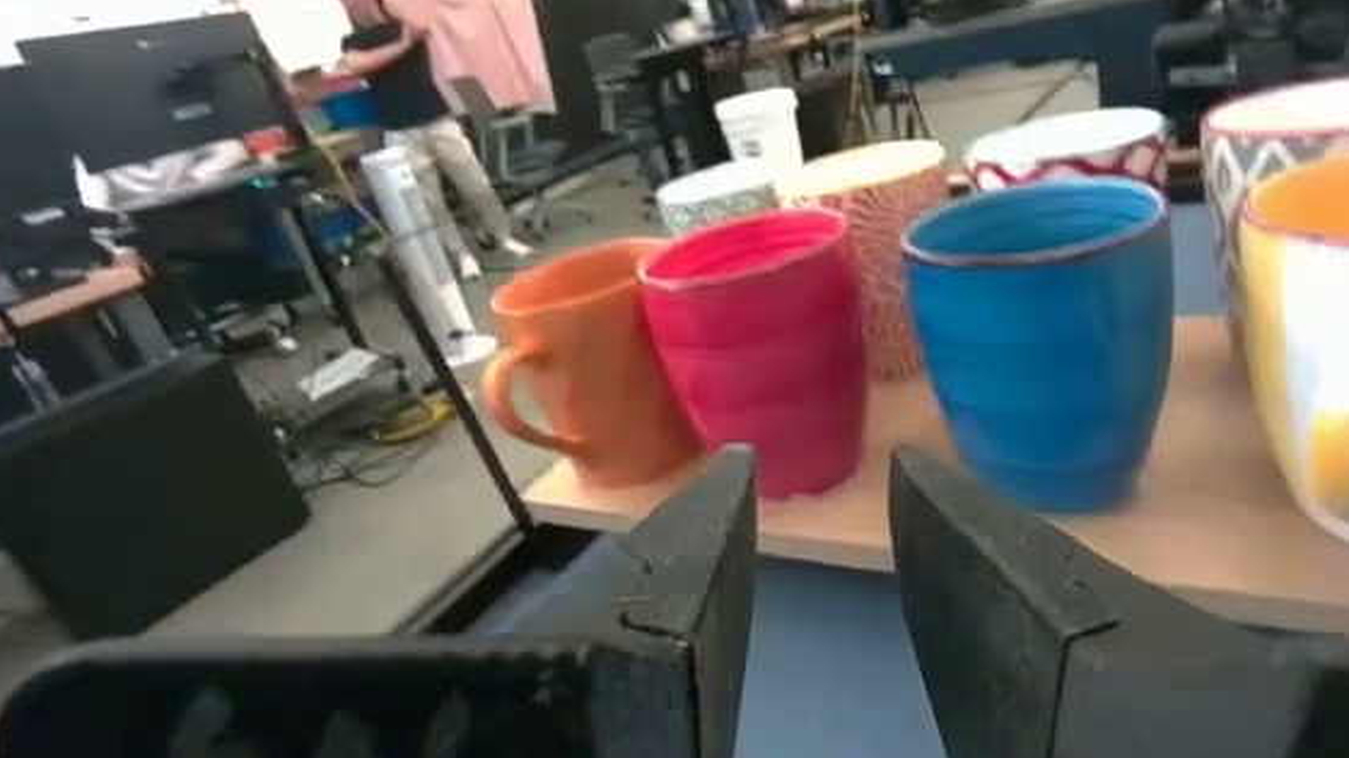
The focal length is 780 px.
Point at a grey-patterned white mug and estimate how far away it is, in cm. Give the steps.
Location: (722, 191)
Endpoints: (659, 210), (773, 179)
Span in the image = √((773 - 659)² + (210 - 179)²) = 118 px
True span ≈ 6.5 cm
Distance = focal length × true span / span in the image = 780 × 6.5 / 118 = 43.0 cm
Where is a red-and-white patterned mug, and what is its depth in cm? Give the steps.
Location: (1096, 141)
Endpoints: (968, 149), (1166, 149)
Span in the image = 1166 - 968 = 198 px
True span ≈ 8.0 cm
Distance = focal length × true span / span in the image = 780 × 8.0 / 198 = 31.5 cm
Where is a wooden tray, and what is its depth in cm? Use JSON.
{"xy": [1215, 537], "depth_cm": 25.3}
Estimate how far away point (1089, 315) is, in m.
0.23
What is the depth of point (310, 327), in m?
3.77
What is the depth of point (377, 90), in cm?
379.6
